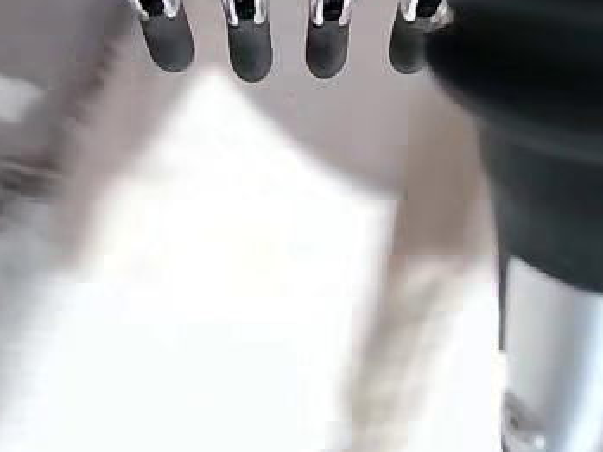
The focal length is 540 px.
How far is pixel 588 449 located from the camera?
95mm

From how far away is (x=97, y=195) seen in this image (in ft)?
1.45

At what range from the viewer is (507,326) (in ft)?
0.30

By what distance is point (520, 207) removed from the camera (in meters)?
0.07

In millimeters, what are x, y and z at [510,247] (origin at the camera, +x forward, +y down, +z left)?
(81, 3, -30)

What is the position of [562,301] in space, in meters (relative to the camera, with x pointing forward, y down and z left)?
(0.078, 0.010, -0.035)

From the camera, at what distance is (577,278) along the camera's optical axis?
0.07 metres

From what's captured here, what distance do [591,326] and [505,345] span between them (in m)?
0.02

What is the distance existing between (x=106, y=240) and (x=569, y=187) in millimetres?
422

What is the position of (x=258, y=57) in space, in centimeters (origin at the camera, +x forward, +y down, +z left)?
(17.8, -5.7, 1.5)

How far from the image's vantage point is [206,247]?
427 millimetres

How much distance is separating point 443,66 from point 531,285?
0.03 meters

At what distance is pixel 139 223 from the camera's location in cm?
43.4

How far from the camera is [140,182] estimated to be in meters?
0.43

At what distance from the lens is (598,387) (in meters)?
0.08
